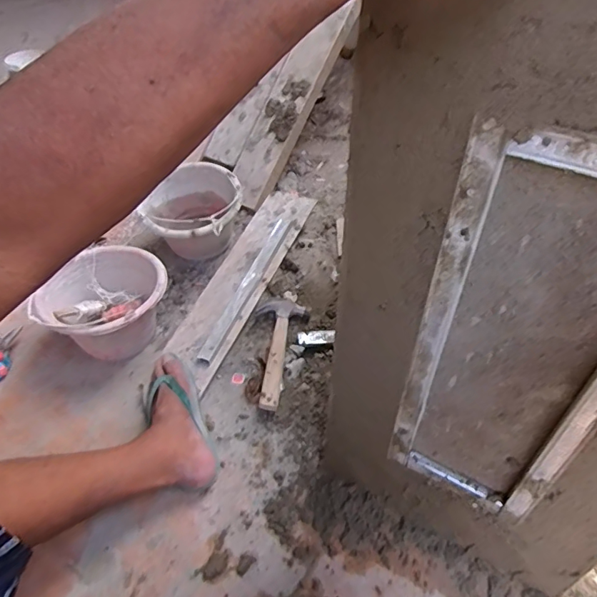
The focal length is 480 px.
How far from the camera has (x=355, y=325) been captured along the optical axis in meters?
0.60

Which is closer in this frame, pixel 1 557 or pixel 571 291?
pixel 571 291

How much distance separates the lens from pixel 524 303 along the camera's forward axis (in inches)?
18.53

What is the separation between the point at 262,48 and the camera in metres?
0.24

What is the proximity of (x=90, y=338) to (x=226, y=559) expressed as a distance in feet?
1.59

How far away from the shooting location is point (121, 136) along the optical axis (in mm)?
235

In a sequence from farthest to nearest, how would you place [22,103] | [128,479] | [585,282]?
[128,479], [585,282], [22,103]

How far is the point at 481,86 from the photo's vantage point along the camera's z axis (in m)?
0.36

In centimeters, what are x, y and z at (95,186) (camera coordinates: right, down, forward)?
(-10.4, -5.8, 24.5)

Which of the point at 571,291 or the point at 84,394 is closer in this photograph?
the point at 571,291

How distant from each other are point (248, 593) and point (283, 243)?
0.73 m

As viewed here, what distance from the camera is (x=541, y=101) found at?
1.133ft

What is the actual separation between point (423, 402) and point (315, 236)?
69.6cm

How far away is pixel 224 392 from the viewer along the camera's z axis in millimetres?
984

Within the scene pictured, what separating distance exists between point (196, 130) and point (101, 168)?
0.180 feet

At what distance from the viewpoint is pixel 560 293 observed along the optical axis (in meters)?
0.44

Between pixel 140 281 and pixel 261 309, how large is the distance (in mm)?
299

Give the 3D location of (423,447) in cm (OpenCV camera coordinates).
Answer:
(18.2, 21.8, 69.9)

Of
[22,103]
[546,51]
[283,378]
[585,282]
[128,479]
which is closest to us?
[22,103]

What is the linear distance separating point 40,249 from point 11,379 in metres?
0.92

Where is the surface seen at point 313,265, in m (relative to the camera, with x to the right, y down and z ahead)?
(0.035, -0.079, 1.143)

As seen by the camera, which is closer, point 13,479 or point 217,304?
point 13,479

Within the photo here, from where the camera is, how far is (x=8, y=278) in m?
0.26
